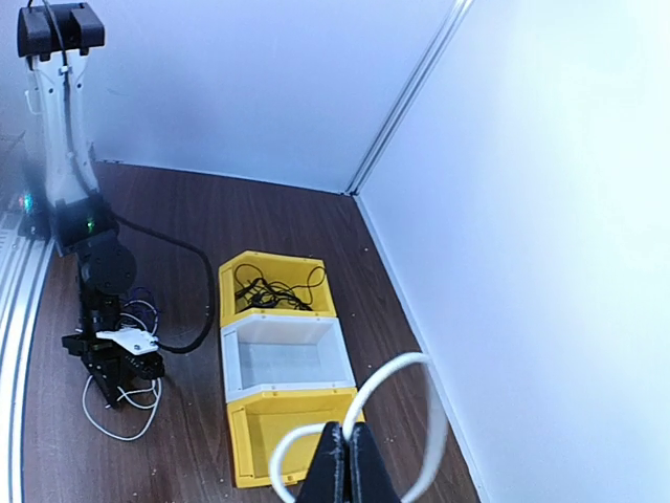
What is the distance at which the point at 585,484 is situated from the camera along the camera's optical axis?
0.372 m

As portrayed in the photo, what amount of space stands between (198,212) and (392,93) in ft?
1.783

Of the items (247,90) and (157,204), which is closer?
(157,204)

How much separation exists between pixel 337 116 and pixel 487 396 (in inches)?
27.96

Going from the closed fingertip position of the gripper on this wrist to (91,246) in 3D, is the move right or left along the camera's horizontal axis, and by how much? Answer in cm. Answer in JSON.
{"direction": "left", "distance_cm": 26.6}

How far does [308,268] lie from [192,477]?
0.394 m

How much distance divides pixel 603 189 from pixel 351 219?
0.606 metres

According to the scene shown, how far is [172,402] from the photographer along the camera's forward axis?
429mm

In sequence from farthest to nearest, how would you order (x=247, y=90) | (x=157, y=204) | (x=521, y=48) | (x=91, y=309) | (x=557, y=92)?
(x=247, y=90) → (x=157, y=204) → (x=521, y=48) → (x=557, y=92) → (x=91, y=309)

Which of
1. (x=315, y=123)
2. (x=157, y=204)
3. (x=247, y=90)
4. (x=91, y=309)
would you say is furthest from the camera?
(x=315, y=123)

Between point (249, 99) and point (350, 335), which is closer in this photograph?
point (350, 335)

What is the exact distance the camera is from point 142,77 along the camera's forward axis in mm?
608

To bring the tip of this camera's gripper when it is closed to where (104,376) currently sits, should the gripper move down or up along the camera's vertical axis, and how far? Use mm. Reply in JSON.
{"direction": "down", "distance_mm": 106}

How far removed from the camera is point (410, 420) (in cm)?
57.5

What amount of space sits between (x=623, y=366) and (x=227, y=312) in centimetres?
59.9

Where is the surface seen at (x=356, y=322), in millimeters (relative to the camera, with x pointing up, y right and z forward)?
(-141, 32, 683)

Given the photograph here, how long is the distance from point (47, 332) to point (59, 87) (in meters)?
0.349

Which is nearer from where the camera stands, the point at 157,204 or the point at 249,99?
the point at 157,204

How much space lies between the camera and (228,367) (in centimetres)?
47.2

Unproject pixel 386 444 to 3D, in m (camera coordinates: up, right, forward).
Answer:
(-0.322, 0.077, 0.524)

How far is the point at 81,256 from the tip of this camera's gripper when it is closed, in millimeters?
380

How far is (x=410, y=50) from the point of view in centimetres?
74.6

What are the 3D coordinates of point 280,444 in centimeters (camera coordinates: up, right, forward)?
(-26.2, -8.1, 42.4)

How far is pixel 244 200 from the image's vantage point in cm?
78.1

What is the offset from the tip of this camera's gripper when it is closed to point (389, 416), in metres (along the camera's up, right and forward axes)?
(-0.234, 0.085, 0.474)

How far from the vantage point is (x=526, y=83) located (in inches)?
21.47

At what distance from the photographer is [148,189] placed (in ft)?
2.201
